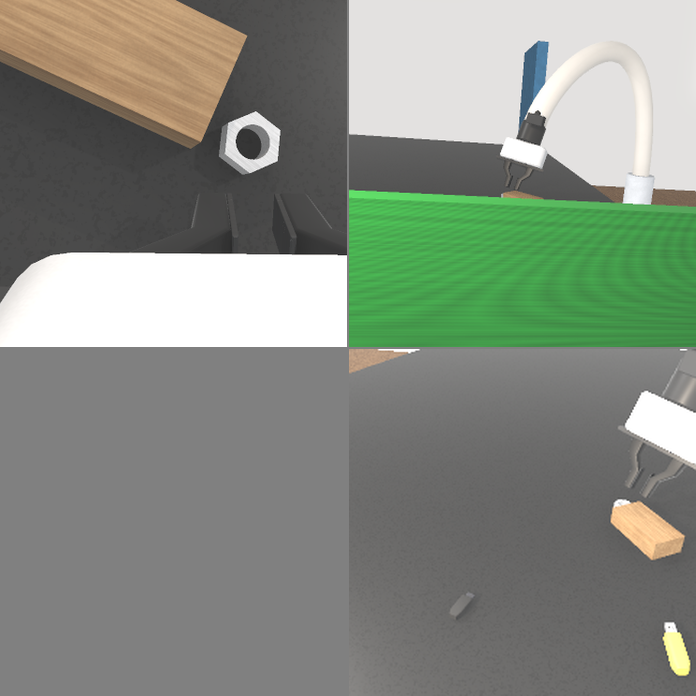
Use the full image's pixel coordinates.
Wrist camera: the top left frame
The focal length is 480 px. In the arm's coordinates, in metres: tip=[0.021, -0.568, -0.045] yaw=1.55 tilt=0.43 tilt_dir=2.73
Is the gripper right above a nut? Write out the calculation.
Nut: at (264, 135)
Where the gripper would land: (236, 210)
Error right in the image ≈ 0.009 m
Error up in the image ≈ 0.027 m
Image right, in the arm's axes = (cos(yaw), sin(yaw)) = (cos(1.55), sin(1.55)) = (0.021, 1.000)
Image up, in the arm's axes = (-sin(yaw), cos(yaw)) = (-1.000, 0.021)
Move = error right × image right + error up × image up = 0.009 × (0.021, 1.000) + 0.027 × (-1.000, 0.021) = (-0.027, 0.010) m
Goal = tip + move = (0.021, -0.568) + (-0.027, 0.010) = (-0.006, -0.558) m
Length of the move = √((-0.027)² + 0.010²) = 0.029 m
Lined up (within 0.02 m)? 0.029 ≥ 0.02, so no
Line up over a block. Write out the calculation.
Block: at (103, 37)
Where the gripper would land: (236, 210)
Error right in the image ≈ -0.049 m
Error up in the image ≈ 0.055 m
Image right, in the arm's axes = (cos(yaw), sin(yaw)) = (cos(1.55), sin(1.55)) = (0.021, 1.000)
Image up, in the arm's axes = (-sin(yaw), cos(yaw)) = (-1.000, 0.021)
Move = error right × image right + error up × image up = -0.049 × (0.021, 1.000) + 0.055 × (-1.000, 0.021) = (-0.056, -0.048) m
Goal = tip + move = (0.021, -0.568) + (-0.056, -0.048) = (-0.035, -0.616) m
Length of the move = √((-0.056)² + (-0.048)²) = 0.074 m
Already lined up (within 0.02 m)? 0.074 ≥ 0.02, so no
